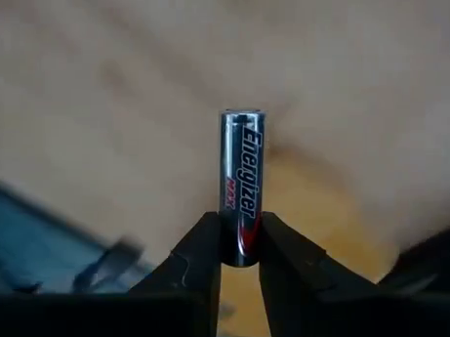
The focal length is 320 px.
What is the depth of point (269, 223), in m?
0.093
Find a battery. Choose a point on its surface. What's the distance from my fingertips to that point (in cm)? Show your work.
Where the fingertips would meet: pixel (240, 223), depth ≈ 10.9 cm
Battery: pixel (242, 129), depth ≈ 8.6 cm
Ahead = object depth − fingertip depth = 8.6 − 10.9 = -2.3 cm
Right of the fingertips ≈ -0.2 cm
Down from the fingertips ≈ -2.9 cm
Distance = √(ahead² + right² + down²) = √((-2.3)² + (-0.2)² + (-2.9)²) = 3.7 cm
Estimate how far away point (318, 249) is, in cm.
7.5
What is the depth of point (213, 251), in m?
0.074
